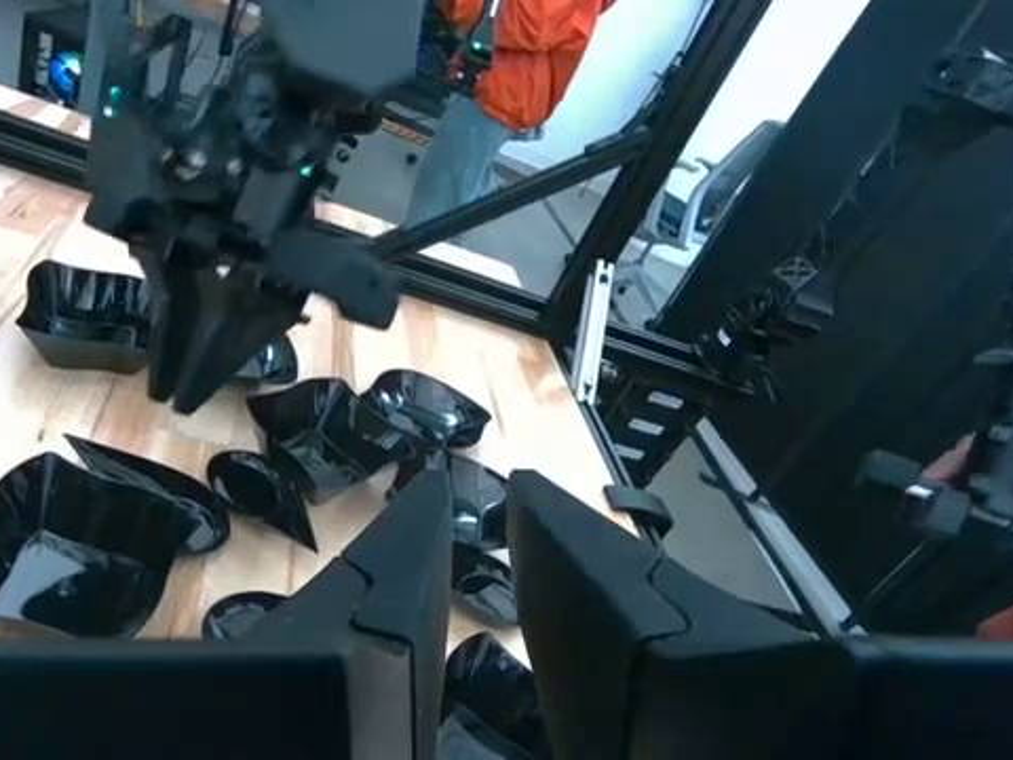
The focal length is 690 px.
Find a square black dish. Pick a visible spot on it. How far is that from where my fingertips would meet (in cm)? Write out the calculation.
Where the fingertips would meet: at (483, 506), depth ≈ 11.0 cm
Square black dish: at (62, 552), depth ≈ 33.0 cm
Forward = object depth − fingertip depth = 33.0 − 11.0 = 22.0 cm
Right of the fingertips ≈ -18.4 cm
Down from the fingertips ≈ 6.1 cm
Total distance = √(forward² + right² + down²) = √(22.0² + (-18.4)² + 6.1²) = 29.3 cm
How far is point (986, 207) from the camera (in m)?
1.910
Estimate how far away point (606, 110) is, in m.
4.086
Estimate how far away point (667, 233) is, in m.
3.330
